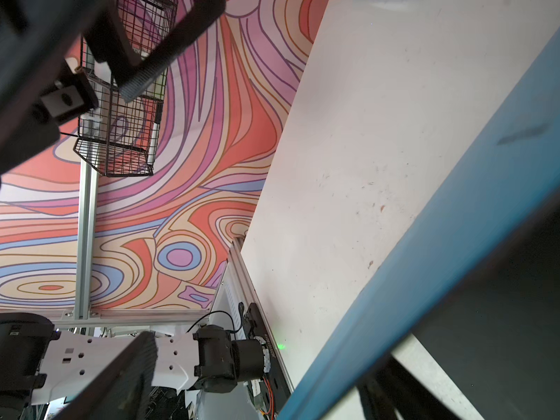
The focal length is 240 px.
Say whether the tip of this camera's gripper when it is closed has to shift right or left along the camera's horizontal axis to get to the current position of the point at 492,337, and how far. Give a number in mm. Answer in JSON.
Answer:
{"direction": "right", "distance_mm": 171}

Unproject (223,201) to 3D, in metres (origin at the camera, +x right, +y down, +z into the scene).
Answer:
(-0.156, -0.022, 0.616)

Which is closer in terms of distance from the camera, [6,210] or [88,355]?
[88,355]

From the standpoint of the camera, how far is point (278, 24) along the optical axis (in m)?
0.488

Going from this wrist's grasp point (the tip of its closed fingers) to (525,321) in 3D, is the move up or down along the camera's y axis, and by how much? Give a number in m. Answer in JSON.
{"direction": "down", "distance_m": 0.022}

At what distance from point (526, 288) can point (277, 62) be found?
518mm

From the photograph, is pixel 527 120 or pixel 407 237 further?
pixel 407 237

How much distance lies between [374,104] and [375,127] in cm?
3.1

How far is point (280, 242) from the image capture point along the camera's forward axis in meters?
0.469

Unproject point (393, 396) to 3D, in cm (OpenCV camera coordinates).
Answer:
(3.2, 5.0, 7.3)

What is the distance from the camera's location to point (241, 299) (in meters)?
0.575

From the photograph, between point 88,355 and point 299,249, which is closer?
point 88,355

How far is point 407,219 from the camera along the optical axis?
26.7 centimetres

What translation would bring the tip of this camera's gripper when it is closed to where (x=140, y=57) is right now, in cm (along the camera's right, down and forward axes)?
(-6.7, -13.2, 3.2)

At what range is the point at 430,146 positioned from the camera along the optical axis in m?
0.258

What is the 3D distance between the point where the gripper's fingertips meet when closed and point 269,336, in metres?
0.399

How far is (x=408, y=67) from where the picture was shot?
0.292 meters

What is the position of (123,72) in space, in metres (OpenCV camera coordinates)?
(-0.087, -0.072, 0.121)

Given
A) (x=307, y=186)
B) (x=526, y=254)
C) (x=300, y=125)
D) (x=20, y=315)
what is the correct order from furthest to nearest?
(x=300, y=125), (x=307, y=186), (x=20, y=315), (x=526, y=254)

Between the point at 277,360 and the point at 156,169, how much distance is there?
1.468ft

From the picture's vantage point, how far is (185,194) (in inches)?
22.35

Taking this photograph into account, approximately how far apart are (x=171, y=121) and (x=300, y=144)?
28.2 centimetres

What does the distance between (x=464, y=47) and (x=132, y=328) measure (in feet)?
2.837

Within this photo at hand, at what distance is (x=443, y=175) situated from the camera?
0.804 ft

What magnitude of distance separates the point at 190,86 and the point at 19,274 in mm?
582

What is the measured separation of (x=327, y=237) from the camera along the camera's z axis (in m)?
0.362

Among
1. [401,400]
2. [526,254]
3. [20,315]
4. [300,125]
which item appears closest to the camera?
[401,400]
